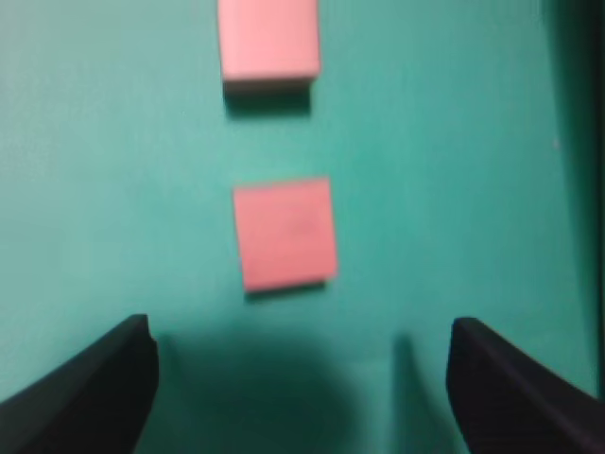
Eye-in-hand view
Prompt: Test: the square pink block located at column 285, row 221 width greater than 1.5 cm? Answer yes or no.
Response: yes

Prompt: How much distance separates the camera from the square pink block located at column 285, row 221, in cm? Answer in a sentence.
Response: The square pink block located at column 285, row 221 sits about 14.6 cm away.

